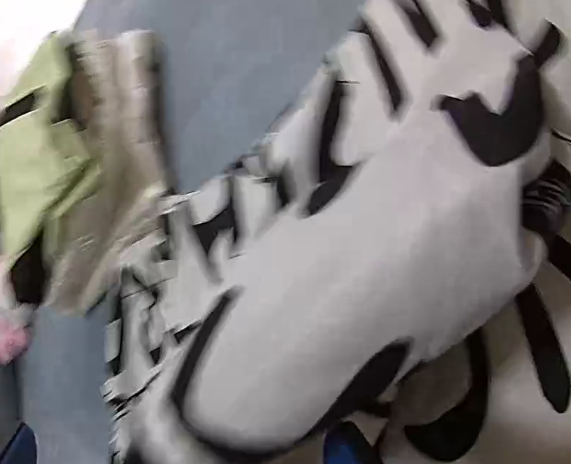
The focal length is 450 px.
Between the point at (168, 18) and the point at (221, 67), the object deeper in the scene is the point at (168, 18).
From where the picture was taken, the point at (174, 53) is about 19.7in away.
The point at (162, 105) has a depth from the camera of 19.3in.
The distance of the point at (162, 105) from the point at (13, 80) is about 41.2in.
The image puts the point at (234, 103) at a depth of 15.1in.
